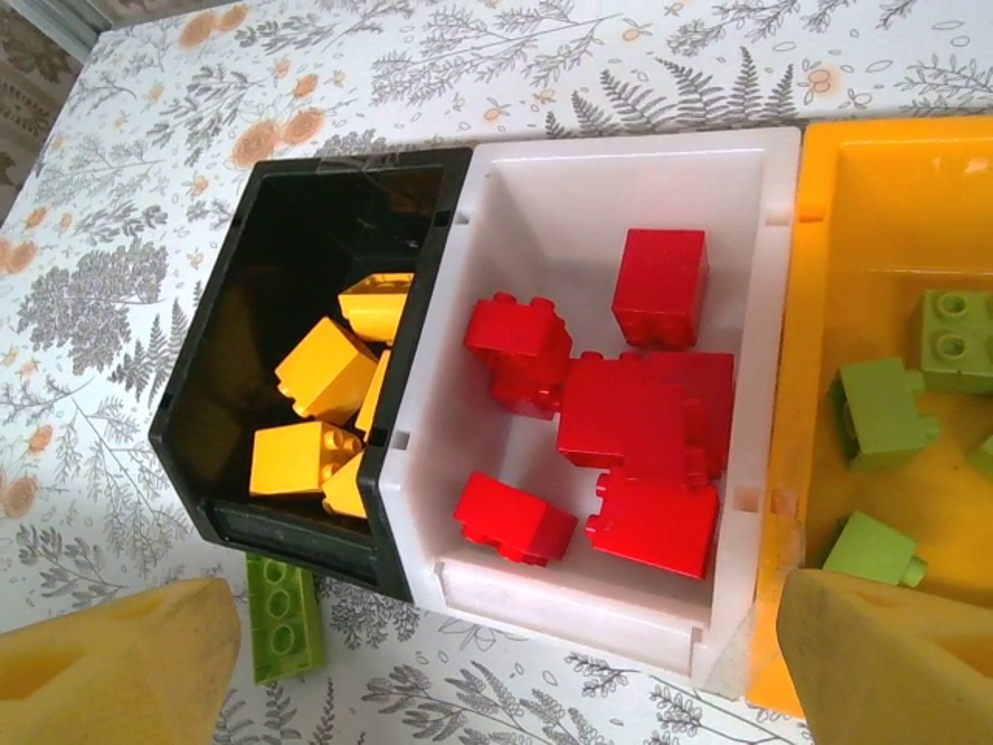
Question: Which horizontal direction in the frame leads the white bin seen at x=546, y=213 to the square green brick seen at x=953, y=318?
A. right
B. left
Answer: A.

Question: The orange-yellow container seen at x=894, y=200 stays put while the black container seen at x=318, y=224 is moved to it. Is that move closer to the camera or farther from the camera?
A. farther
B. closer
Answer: B.

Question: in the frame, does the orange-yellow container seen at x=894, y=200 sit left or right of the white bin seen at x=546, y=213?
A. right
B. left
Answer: A.

